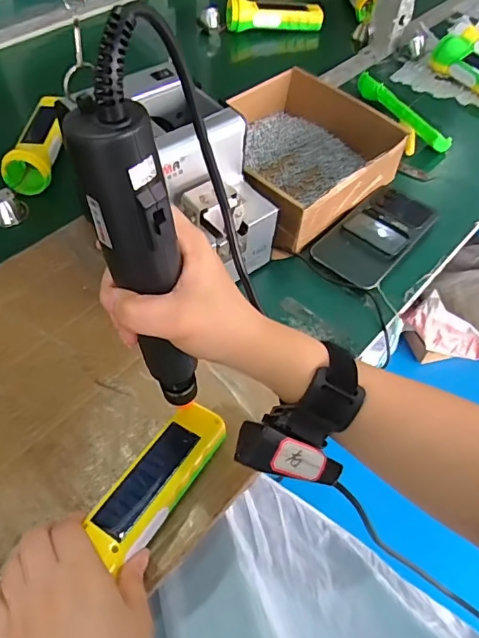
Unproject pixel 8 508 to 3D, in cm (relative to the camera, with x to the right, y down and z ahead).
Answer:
(-17.6, 14.4, 37.3)

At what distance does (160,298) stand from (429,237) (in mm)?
420

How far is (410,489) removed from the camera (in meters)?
0.33

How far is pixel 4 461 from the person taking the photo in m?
0.39

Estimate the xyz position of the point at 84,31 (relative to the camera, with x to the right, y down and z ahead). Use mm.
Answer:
(-277, -517, 878)

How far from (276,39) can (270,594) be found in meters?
0.86

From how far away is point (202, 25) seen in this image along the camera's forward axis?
0.82 m

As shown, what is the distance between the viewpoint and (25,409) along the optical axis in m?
0.41

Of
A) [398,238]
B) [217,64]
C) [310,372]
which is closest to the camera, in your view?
[310,372]

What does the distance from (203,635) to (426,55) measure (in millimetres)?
846

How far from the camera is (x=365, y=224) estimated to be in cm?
55.7

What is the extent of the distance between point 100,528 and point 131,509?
0.075 feet

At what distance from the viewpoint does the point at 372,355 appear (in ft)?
4.25

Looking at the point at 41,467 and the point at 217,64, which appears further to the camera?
the point at 217,64

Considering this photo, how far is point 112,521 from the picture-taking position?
0.34 meters

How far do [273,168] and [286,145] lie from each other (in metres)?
0.05

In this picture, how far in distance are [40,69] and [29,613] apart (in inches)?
40.36

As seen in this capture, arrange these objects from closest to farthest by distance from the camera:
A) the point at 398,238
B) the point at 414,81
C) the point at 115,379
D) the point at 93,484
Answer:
the point at 93,484 → the point at 115,379 → the point at 398,238 → the point at 414,81

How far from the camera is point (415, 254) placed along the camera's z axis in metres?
0.56

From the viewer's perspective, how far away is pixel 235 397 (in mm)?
438

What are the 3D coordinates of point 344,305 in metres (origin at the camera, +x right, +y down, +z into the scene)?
(0.110, -0.014, 0.511)

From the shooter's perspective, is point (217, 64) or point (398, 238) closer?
point (398, 238)

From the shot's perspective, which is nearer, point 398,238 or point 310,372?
point 310,372
